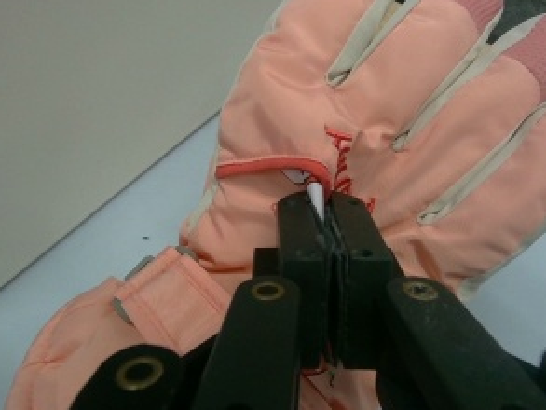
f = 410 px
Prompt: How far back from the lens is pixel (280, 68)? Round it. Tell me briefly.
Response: That's 4 inches.

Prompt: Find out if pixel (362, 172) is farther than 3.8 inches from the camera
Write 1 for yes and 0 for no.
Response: 1

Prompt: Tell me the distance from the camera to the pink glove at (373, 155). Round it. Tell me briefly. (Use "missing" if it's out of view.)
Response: I'd say 5 inches.

